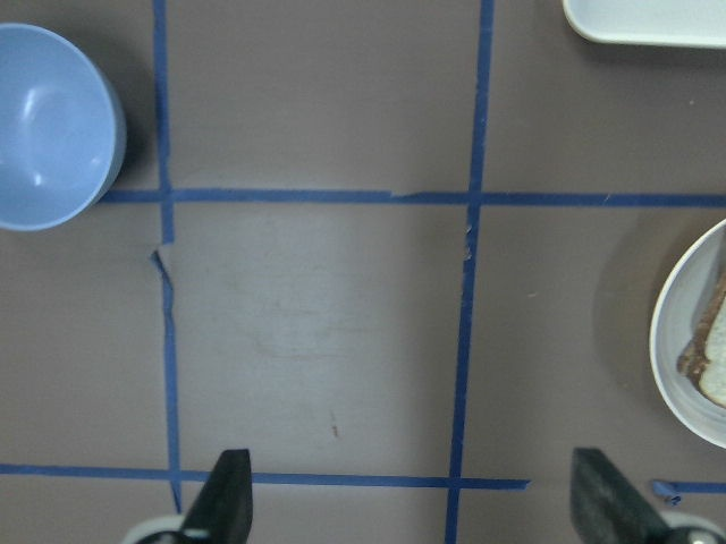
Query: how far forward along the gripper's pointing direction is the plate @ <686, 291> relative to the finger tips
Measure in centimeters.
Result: 23.4 cm more.
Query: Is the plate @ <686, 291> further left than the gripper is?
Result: No
